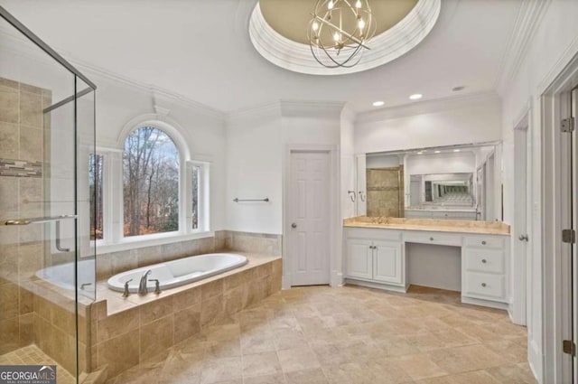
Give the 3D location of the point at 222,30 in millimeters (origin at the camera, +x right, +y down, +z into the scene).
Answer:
(-520, -1266, 2117)

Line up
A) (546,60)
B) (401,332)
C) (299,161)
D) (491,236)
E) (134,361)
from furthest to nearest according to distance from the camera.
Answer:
(299,161) → (491,236) → (401,332) → (134,361) → (546,60)

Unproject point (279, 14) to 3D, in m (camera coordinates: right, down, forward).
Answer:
(-0.08, -1.50, 2.27)

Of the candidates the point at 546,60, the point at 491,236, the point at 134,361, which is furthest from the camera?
the point at 491,236

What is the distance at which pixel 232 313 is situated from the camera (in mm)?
2906

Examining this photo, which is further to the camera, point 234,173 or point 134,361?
point 234,173

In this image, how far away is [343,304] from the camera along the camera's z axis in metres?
3.18

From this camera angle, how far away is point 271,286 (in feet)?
11.4

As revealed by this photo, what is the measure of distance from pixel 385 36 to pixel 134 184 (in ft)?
10.2

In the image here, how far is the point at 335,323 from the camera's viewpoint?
2.71m

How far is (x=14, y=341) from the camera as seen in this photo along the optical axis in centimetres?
205

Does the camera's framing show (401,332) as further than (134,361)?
Yes

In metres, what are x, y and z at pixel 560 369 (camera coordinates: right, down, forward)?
(1.71, 1.12, 1.71)

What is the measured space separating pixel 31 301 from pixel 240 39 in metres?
2.71

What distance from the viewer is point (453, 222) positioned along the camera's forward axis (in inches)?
142

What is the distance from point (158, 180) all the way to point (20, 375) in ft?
7.07

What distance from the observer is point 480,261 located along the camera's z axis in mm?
3076

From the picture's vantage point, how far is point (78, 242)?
7.53 ft

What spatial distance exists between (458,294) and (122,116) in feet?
15.1

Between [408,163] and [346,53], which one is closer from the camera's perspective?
[346,53]

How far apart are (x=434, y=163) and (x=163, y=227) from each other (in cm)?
377

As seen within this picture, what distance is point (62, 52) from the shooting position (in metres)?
2.39

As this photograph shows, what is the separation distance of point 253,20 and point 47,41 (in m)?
1.71
